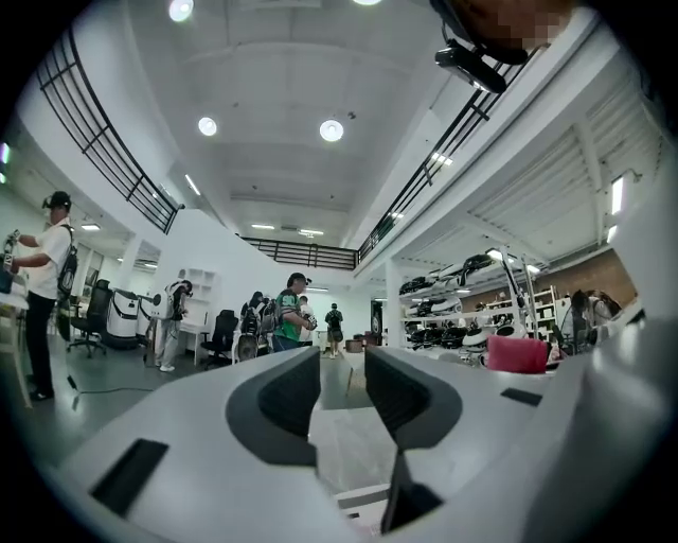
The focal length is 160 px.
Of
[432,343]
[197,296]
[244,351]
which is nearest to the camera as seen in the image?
[432,343]

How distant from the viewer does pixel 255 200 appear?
5.63m

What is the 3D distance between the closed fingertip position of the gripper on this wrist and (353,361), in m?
2.00

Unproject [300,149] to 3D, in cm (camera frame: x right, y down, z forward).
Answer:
(-122.4, -345.1, 387.4)

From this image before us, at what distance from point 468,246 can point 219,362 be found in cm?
584.8

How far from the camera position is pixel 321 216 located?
21.194ft

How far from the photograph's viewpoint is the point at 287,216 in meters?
6.38

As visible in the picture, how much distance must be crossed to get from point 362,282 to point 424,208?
3449 mm

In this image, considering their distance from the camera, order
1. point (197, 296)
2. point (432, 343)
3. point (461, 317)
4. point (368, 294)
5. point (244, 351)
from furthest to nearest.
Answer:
point (368, 294) → point (197, 296) → point (244, 351) → point (432, 343) → point (461, 317)

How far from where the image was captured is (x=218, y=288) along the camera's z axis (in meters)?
3.03

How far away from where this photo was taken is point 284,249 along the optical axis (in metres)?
5.20

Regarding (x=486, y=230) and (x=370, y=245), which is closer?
(x=486, y=230)

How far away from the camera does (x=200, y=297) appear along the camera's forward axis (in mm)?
2818

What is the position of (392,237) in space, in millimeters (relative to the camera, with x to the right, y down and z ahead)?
(980, -636, 3055)

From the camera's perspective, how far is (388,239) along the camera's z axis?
3.23m

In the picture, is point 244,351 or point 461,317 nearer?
point 461,317

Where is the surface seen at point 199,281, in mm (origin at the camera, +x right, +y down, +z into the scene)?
(-3222, 281, 2880)

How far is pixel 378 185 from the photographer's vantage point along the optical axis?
4640 mm

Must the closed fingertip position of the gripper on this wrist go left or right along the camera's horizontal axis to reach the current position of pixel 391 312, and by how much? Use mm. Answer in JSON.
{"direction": "right", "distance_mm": 896}

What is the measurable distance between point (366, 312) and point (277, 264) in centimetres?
352.8

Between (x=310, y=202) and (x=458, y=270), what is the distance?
5.69 m

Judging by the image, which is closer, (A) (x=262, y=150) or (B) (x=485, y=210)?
(B) (x=485, y=210)

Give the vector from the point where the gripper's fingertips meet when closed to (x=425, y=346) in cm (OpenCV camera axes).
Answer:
(114.8, 103.3, 186.5)

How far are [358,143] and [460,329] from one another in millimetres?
4818

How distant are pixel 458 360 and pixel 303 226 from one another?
22.525 feet

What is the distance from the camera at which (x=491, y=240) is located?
2596 millimetres

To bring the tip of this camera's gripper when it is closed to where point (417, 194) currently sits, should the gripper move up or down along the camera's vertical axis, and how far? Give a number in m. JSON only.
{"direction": "up", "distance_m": 1.447}
